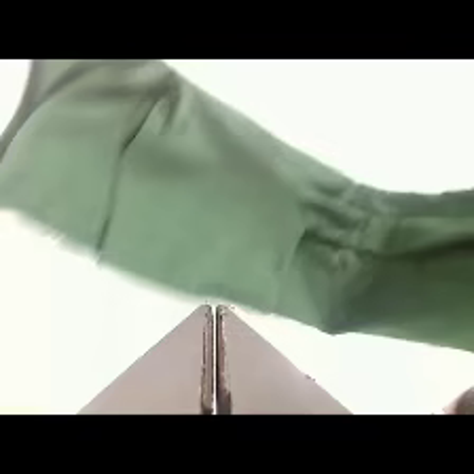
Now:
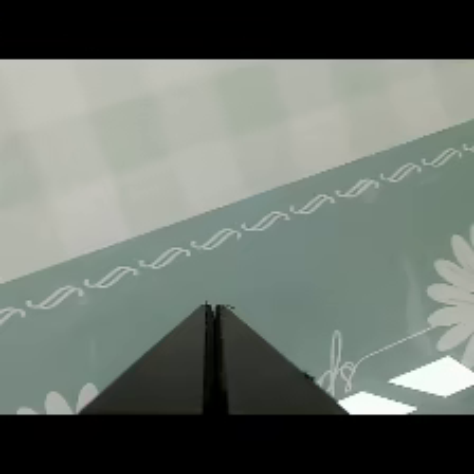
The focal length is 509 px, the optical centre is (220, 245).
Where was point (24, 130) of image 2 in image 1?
out of view
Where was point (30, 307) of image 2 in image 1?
out of view
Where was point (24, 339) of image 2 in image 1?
out of view
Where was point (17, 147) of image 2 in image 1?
out of view
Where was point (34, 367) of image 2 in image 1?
out of view
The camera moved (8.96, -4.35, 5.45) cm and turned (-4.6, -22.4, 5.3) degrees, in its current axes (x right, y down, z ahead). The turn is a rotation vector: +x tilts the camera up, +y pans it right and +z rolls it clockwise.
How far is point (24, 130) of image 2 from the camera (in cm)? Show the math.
In image 1: out of view, so can't triangulate
Depth: about 28.6 cm
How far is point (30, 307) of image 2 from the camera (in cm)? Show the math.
In image 1: out of view, so can't triangulate
Depth: about 29.4 cm
